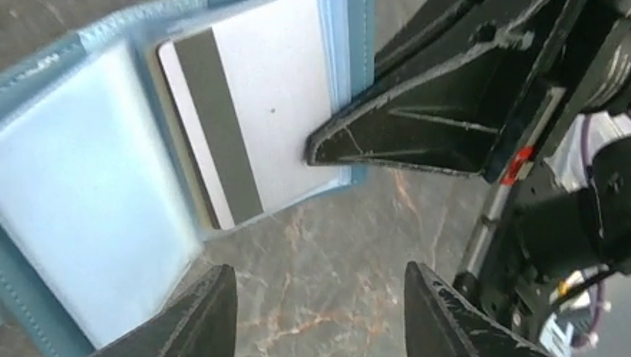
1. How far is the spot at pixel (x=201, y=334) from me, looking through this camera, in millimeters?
103 millimeters
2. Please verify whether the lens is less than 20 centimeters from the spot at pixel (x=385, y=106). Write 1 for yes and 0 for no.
0
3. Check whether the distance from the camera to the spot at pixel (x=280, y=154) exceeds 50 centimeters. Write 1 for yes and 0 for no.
0
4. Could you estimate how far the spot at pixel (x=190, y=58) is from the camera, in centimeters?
19.4 centimeters
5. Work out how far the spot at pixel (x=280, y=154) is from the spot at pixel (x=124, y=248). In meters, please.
0.067 meters
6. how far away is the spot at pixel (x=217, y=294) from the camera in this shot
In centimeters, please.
12.0 centimeters
